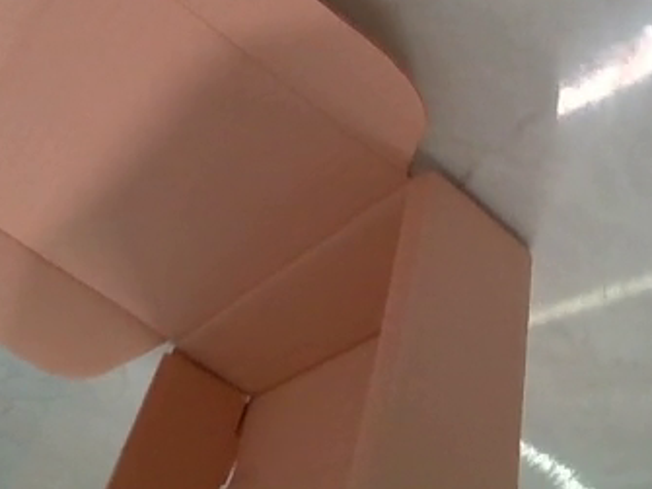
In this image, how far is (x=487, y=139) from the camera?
0.609 feet

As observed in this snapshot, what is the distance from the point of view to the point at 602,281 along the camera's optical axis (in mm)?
212

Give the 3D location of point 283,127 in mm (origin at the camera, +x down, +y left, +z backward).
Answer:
(-31, 11, -198)

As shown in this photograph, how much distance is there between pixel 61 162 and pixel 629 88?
0.164 meters

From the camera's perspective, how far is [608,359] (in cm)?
23.7

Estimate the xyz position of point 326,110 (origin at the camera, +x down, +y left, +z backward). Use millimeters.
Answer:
(-34, 0, -189)

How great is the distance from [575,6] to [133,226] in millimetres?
154

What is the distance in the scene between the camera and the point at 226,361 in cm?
28.2

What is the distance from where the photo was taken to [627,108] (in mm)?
168

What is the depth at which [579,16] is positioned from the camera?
15.5 centimetres

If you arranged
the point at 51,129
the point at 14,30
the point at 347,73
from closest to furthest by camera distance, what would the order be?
the point at 347,73 → the point at 14,30 → the point at 51,129

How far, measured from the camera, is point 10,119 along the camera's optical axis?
0.746 feet

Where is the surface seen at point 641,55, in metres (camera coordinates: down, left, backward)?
(-0.040, -0.066, -0.158)

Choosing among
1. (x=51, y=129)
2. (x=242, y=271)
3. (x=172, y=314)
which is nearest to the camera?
(x=51, y=129)

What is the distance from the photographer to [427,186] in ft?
0.627

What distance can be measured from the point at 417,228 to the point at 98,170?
10.6 cm

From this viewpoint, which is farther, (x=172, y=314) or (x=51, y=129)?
(x=172, y=314)

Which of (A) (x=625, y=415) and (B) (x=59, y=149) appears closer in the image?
(B) (x=59, y=149)

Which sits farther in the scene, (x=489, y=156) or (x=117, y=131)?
(x=117, y=131)

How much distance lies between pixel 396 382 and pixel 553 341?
97 mm

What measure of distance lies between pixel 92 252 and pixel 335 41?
0.442 feet

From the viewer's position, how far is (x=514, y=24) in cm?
16.0

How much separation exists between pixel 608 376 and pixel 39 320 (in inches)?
7.79
